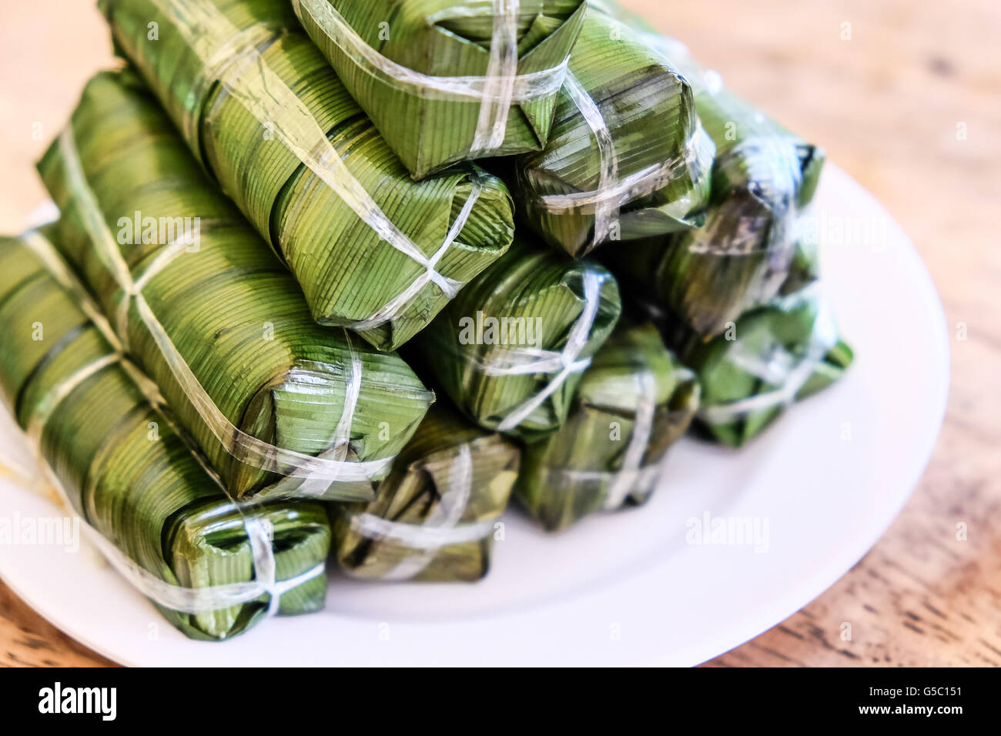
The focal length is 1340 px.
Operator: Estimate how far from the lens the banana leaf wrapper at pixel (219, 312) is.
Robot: 318 mm
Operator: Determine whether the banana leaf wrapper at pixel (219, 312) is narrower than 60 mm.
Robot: yep
